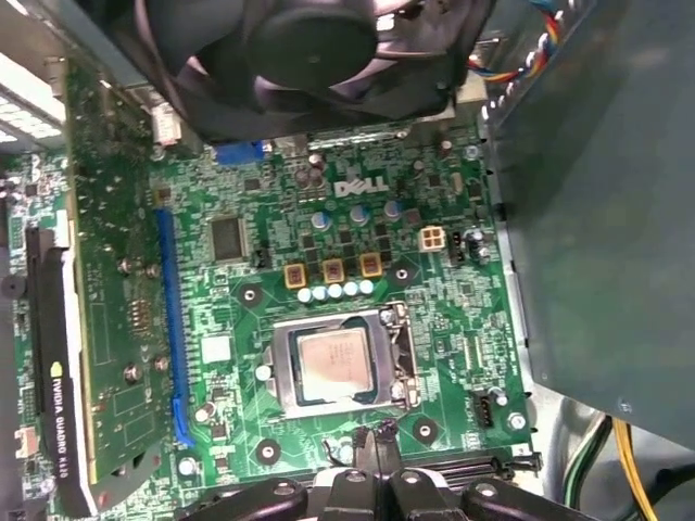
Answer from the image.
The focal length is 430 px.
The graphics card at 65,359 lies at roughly 0.139 m from the camera.
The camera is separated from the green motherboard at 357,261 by 0.211 m.
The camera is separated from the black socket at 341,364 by 0.201 m.
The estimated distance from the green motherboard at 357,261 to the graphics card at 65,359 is 0.126 m.
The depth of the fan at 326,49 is 0.117 m.
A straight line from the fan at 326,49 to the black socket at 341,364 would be 0.135 m long.
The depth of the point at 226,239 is 0.213 m.
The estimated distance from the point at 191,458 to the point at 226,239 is 0.107 m.
